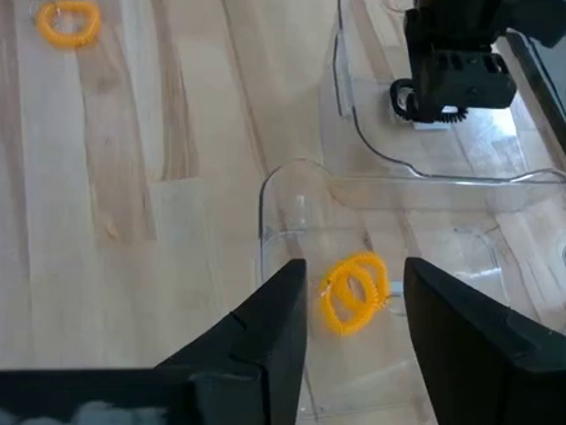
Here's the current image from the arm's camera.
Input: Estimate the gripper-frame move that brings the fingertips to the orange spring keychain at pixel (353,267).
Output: Right by 1.3 centimetres, then down by 10.8 centimetres, then forward by 20.6 centimetres
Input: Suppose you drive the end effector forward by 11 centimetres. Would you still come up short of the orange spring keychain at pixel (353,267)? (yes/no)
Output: Yes
